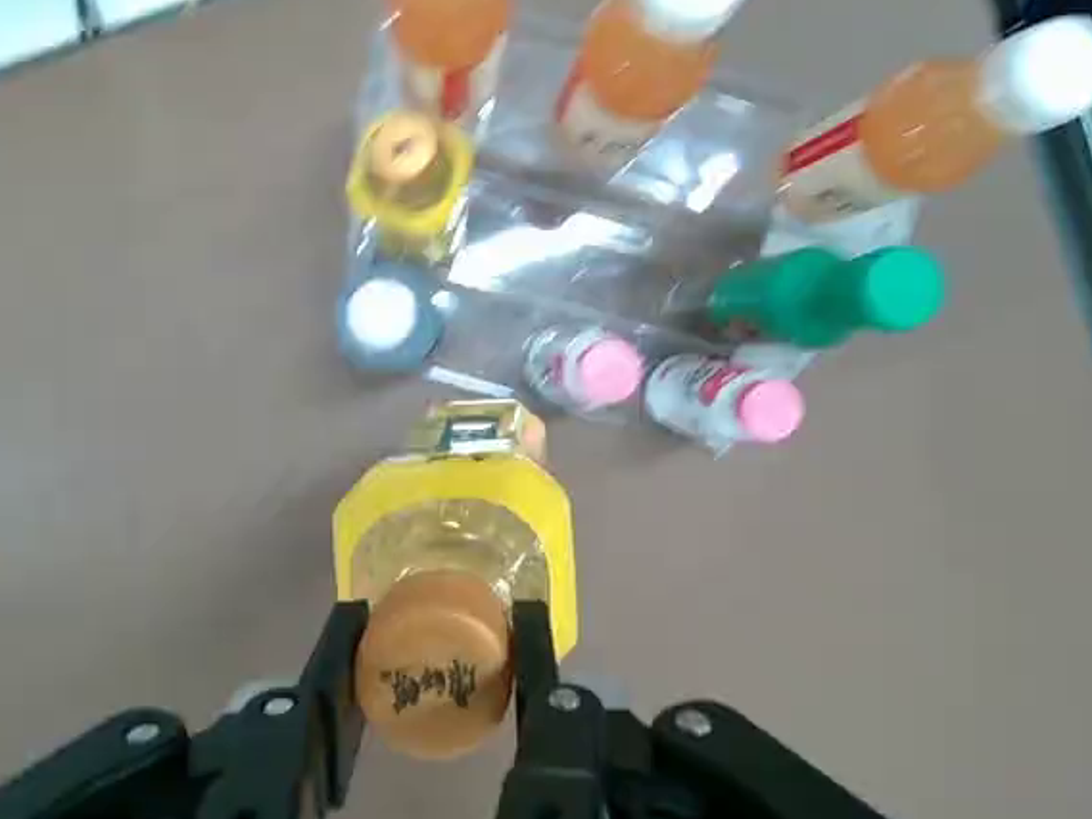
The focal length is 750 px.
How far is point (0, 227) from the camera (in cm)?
63.5
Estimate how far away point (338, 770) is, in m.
0.12
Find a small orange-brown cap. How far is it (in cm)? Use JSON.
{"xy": [434, 676], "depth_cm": 12.9}
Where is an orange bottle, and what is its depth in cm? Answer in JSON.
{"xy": [937, 119], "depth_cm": 33.9}
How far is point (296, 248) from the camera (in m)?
0.65
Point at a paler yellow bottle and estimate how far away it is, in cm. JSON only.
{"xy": [455, 530], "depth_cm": 16.6}
